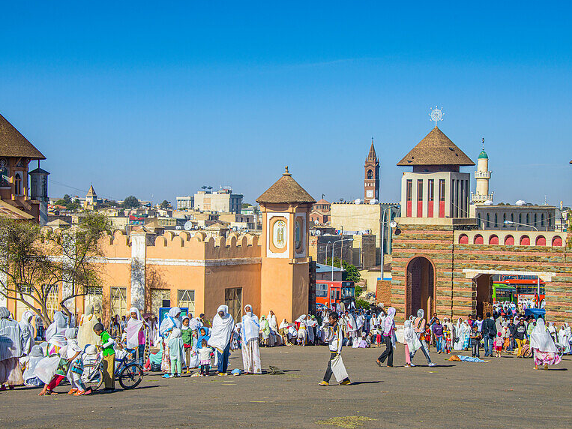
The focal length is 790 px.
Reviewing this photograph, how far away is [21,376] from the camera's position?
1452 centimetres

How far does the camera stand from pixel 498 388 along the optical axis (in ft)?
48.5

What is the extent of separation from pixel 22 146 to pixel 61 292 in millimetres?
12098

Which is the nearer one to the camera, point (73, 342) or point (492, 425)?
point (492, 425)

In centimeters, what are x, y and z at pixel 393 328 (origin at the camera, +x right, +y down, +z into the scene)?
(247, 262, 1813)

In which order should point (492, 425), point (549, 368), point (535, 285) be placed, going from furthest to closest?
point (535, 285) > point (549, 368) > point (492, 425)

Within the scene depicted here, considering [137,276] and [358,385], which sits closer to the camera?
[358,385]

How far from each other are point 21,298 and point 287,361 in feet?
41.2

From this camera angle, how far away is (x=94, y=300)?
1141 inches

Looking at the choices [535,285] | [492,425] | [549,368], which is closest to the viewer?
[492,425]

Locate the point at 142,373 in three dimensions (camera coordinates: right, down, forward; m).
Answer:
(-2.65, 2.92, 14.61)

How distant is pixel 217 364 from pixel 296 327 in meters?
11.8

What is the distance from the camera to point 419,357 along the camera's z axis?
2193 cm

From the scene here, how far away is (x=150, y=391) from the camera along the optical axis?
13809mm

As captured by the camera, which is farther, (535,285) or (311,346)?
(535,285)

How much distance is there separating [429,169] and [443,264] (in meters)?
4.57

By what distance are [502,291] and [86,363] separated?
45.7 meters

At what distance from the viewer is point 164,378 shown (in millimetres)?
15996

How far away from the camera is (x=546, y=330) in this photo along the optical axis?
19160 mm

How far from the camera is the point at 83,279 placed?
2837 centimetres

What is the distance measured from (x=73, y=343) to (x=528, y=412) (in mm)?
7435

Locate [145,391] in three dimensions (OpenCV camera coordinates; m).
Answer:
(-2.46, 3.09, 13.81)

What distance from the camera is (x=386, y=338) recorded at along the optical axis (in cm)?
1836
